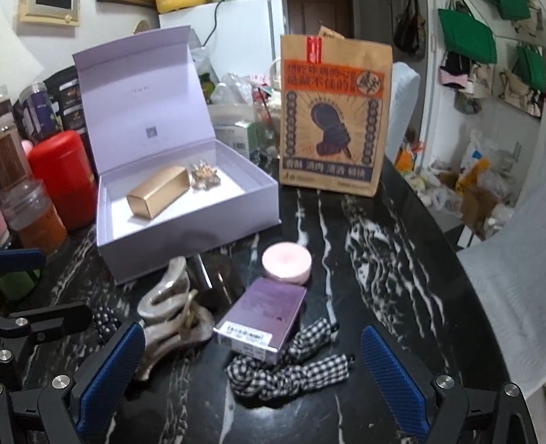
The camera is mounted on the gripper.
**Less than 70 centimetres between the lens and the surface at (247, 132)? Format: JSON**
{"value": true}

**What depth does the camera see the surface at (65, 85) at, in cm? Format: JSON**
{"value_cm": 35.1}

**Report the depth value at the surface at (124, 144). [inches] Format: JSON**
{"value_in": 16.0}

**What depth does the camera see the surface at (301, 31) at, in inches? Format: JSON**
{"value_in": 121.4}

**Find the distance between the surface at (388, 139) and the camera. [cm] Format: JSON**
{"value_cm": 62.1}

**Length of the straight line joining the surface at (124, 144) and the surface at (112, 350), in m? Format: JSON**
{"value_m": 0.424}

